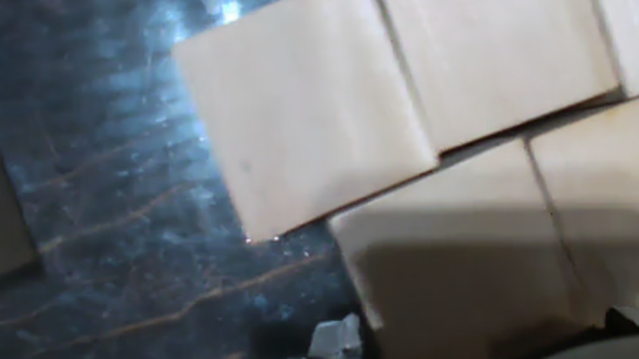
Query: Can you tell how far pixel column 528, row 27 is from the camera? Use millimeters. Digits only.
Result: 213
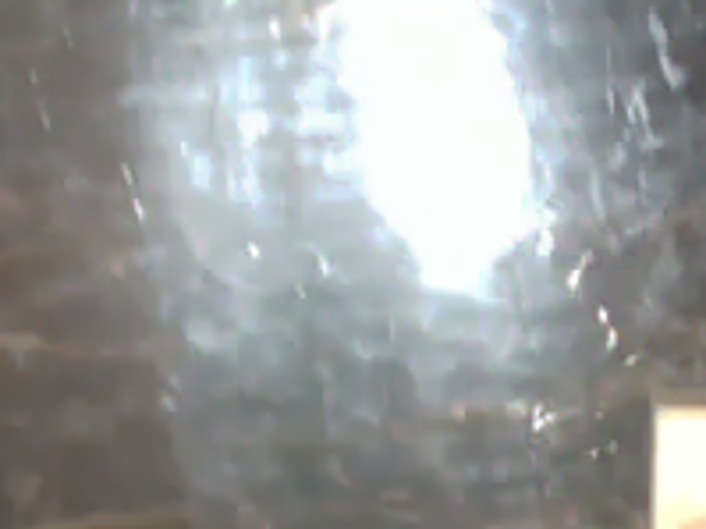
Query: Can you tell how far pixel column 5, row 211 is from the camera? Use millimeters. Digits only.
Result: 401
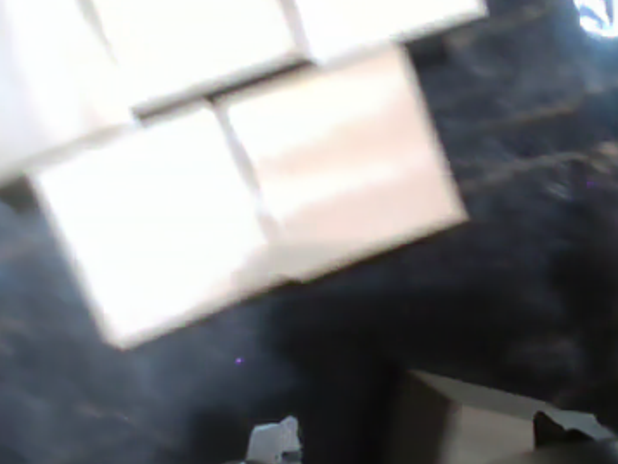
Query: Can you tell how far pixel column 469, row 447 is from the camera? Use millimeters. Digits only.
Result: 255
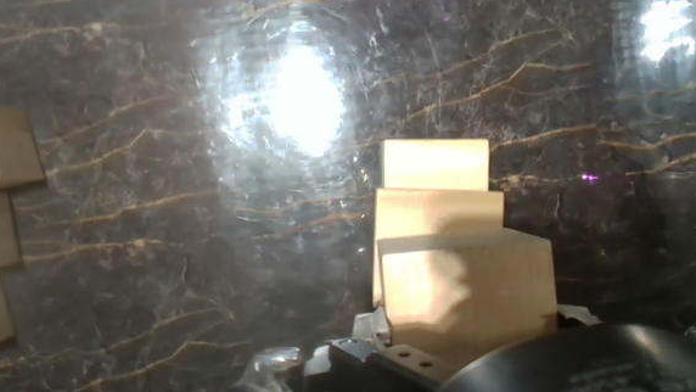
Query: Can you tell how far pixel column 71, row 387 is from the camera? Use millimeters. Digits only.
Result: 389
